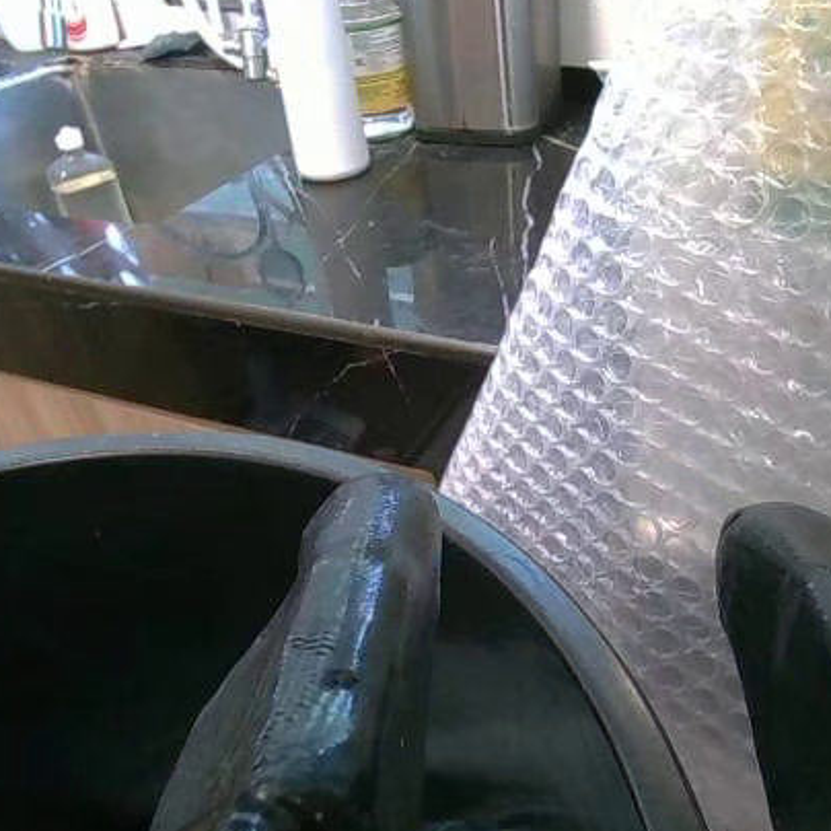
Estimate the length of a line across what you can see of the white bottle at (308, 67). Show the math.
Actual span ≈ 5.5 cm
Edges: (278, 73), (350, 59)
Span in pixels = √((350 - 278)² + (73 - 59)²) = 73 px
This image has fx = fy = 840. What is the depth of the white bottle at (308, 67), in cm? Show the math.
Depth = focal length · actual span / span in pixels = 840 · 5.5 / 73 = 63.3 cm
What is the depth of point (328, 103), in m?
0.632
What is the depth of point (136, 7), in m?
0.954
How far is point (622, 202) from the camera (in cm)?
18.0
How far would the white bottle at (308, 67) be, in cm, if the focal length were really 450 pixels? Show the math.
Depth = focal length · actual span / span in pixels = 450 · 5.5 / 73 = 33.9 cm
